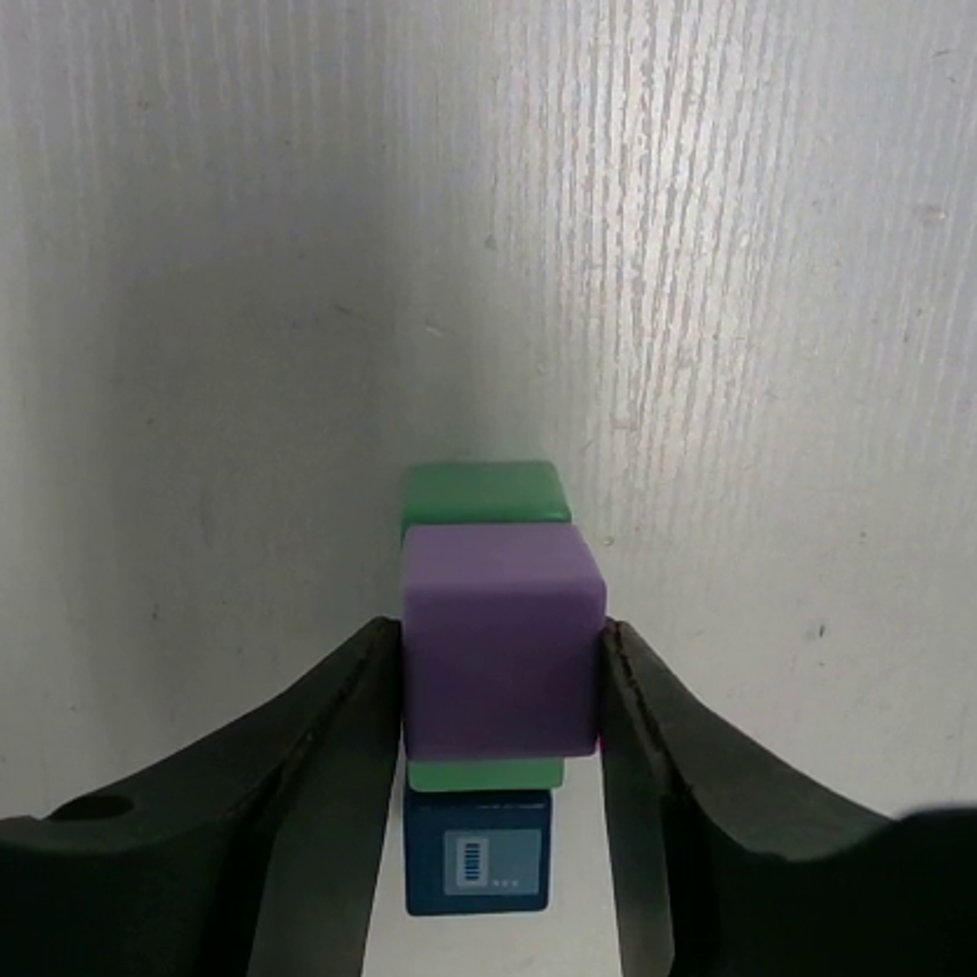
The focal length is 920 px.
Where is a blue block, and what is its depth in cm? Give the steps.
Location: (474, 846)
Edges: (406, 850), (549, 850)
Apparent size = 549 - 406 = 143 px
True size ≈ 2.9 cm
Depth = focal length × true size / apparent size = 920 × 2.9 / 143 = 18.7 cm
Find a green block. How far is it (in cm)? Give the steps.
Location: (474, 781)
Edges: (408, 777), (563, 774)
Apparent size = √((563 - 408)² + (777 - 774)²) = 155 px
True size ≈ 3.0 cm
Depth = focal length × true size / apparent size = 920 × 3.0 / 155 = 17.8 cm
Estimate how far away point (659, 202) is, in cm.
17.2
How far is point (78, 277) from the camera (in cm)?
16.9
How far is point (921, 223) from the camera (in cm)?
17.7
